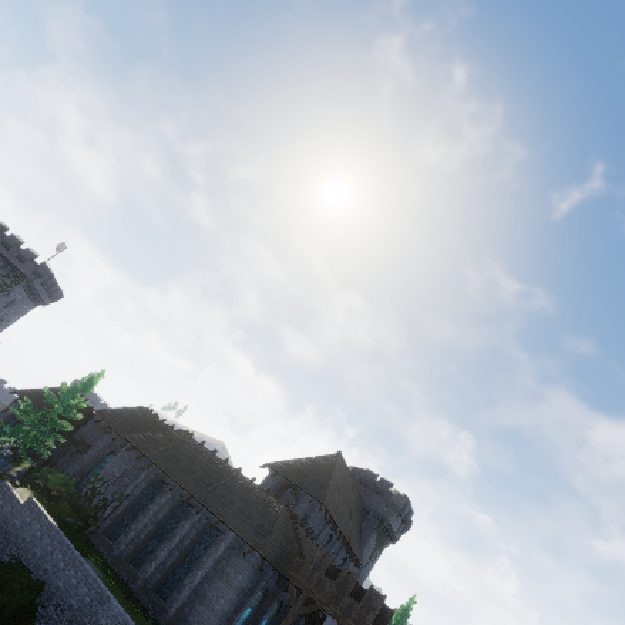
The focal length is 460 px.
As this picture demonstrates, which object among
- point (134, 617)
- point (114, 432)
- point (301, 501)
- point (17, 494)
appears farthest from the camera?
point (114, 432)

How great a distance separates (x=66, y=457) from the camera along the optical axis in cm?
4109

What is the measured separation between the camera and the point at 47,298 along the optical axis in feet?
231

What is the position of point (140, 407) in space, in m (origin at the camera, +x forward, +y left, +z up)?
(44.88, 16.46, -9.40)

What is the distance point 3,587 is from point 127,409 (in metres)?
20.2

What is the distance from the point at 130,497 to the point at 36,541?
20.9 feet

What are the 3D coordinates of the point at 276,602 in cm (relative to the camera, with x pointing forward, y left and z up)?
(3081, 234, -2000)

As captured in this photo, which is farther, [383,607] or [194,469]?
[194,469]

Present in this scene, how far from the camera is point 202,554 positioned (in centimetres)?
2781

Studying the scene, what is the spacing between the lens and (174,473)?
32.6m

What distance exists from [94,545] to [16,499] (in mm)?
5662

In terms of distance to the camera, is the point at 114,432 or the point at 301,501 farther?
the point at 114,432

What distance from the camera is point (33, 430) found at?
115ft

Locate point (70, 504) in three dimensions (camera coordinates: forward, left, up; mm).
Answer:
(33647, 17330, -14008)

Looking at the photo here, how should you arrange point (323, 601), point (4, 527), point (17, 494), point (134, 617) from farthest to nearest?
1. point (17, 494)
2. point (4, 527)
3. point (323, 601)
4. point (134, 617)

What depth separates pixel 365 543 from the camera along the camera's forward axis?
159 feet

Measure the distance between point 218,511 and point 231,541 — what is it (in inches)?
89.8

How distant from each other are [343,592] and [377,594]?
6.62ft

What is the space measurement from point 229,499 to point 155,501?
17.2ft

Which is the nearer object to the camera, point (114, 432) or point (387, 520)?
point (114, 432)

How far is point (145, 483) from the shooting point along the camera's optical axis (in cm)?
3287

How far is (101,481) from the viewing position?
34.3 metres

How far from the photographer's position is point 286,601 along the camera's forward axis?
1247 inches
